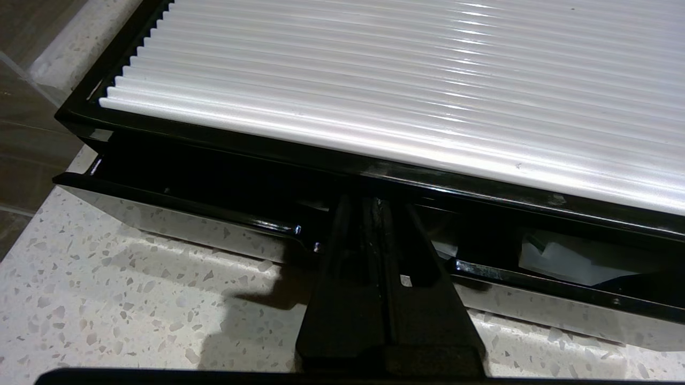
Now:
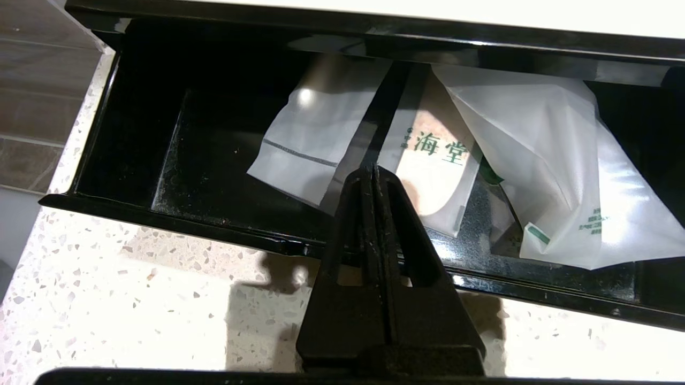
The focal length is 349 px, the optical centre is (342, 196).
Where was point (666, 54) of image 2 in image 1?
[647, 224]
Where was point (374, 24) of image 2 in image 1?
[366, 165]
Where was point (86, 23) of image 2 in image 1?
[68, 128]
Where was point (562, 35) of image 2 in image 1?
[549, 195]
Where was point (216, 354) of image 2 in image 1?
out of view
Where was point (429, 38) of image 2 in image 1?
[420, 185]
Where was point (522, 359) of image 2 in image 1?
out of view
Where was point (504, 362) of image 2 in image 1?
out of view
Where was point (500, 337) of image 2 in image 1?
out of view
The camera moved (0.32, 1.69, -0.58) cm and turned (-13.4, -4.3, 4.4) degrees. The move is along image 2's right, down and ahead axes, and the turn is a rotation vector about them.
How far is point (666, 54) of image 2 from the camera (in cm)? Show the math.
In image 1: (647, 224)
Lens distortion: small
Without the rotation = (647, 224) rotated by (13.4, 4.3, -4.4) degrees = (701, 114)
Shift in y = 114 - 54 = 60 px
Pixels from centre = 114 - 196 = -82 px
Depth = (focal length * move down - pixels from centre * move ahead) / shift = (349 * 1.69 - (-82) * (-0.58)) / 60 = (589.81 - 47.56) / 60 = 542.25 / 60 = 9.0 cm
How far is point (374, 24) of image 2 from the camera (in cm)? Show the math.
In image 1: (366, 165)
Lens distortion: small
Without the rotation = (366, 165) rotated by (13.4, 4.3, -4.4) degrees = (389, 76)
Shift in y = 76 - 24 = 52 px
Pixels from centre = 76 - 196 = -120 px
Depth = (focal length * move down - pixels from centre * move ahead) / shift = (349 * 1.69 - (-120) * (-0.58)) / 52 = (589.81 - 69.6) / 52 = 520.21 / 52 = 10.0 cm
